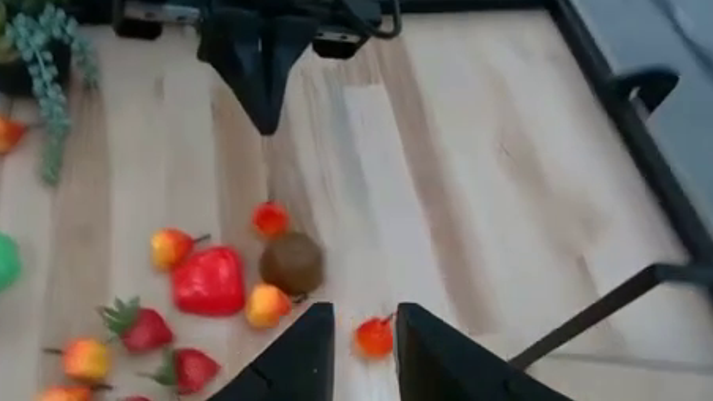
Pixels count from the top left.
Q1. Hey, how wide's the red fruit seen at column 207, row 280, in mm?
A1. approximately 53mm

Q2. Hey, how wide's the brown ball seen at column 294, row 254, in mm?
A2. approximately 47mm

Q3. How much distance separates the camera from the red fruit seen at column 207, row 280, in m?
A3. approximately 0.380m

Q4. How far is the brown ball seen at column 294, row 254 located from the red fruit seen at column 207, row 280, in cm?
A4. approximately 6.7cm

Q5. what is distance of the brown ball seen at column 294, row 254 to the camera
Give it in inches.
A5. approximately 15.3in

